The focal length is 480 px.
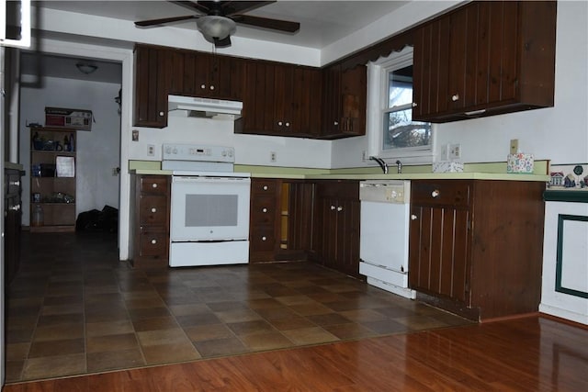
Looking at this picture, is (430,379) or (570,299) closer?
(430,379)

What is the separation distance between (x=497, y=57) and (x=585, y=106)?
616 mm

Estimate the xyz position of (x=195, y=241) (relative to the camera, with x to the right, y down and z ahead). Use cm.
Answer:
(-92, 43, 447)

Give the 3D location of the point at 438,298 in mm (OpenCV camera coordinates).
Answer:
(953, 678, 3150)

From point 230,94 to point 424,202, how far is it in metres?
2.58

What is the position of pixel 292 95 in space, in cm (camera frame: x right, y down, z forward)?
(-2, -111, 530)

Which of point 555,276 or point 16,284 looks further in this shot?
point 16,284

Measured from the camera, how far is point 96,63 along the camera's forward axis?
666cm

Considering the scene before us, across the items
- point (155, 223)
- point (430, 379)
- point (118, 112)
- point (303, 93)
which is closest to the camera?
point (430, 379)

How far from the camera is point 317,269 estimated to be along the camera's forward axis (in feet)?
14.9

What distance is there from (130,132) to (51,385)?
3.37 meters

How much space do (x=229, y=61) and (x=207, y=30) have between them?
1539mm

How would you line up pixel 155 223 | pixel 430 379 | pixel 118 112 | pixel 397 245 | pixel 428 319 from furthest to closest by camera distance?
pixel 118 112 → pixel 155 223 → pixel 397 245 → pixel 428 319 → pixel 430 379

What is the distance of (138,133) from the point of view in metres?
4.89

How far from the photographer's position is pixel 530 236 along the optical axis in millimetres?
3074

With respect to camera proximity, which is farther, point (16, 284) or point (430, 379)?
point (16, 284)

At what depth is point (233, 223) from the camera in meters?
4.62

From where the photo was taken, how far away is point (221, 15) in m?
3.51

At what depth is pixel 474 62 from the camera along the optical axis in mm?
3295

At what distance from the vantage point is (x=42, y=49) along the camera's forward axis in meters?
4.64

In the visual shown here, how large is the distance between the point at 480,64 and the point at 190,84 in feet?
9.26

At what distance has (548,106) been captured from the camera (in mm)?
3082

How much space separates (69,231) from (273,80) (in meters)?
4.28
